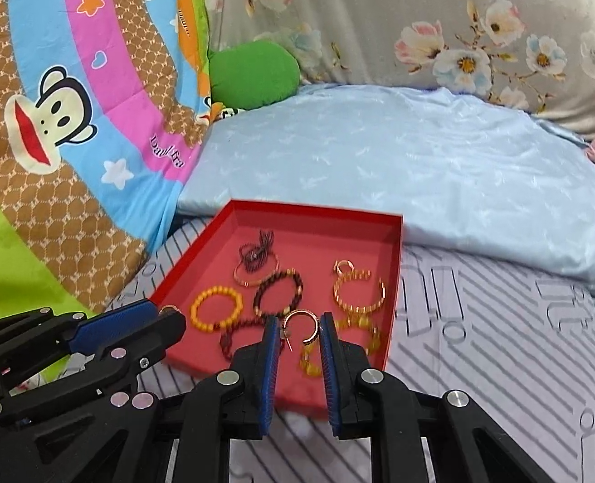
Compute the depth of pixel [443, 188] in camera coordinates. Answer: Roughly 38.3 cm.
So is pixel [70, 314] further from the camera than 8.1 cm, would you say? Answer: Yes.
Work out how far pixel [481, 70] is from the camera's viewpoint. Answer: Roughly 68.4 cm.
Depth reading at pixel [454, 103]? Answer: Roughly 73.9 cm.
